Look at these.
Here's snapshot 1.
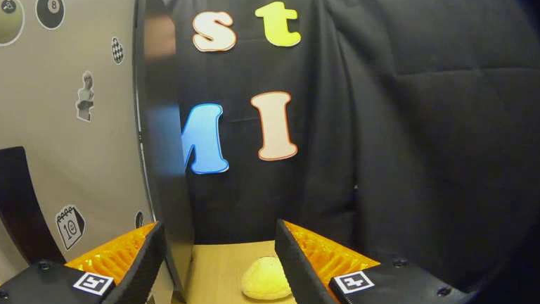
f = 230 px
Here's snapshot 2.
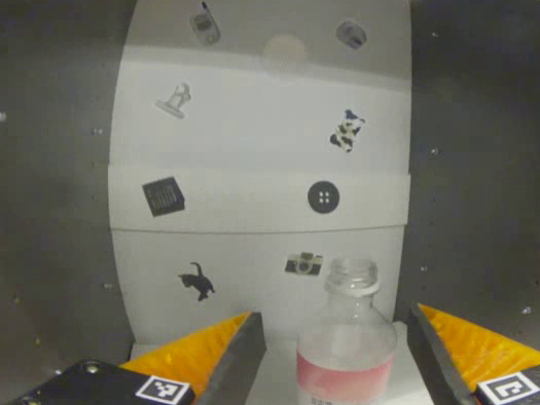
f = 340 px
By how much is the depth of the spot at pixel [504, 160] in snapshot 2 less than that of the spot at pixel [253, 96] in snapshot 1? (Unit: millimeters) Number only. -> 592
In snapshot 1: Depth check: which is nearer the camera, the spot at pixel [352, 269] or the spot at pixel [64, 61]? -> spot at pixel [352, 269]
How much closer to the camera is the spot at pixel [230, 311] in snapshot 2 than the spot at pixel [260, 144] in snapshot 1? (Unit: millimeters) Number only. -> 483
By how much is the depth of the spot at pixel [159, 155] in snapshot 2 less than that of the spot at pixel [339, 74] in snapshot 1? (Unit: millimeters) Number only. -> 534
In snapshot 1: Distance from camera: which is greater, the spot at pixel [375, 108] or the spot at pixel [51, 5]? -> spot at pixel [375, 108]
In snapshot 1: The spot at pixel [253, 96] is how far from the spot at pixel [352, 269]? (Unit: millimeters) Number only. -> 826
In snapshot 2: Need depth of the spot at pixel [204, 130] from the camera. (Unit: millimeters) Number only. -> 353
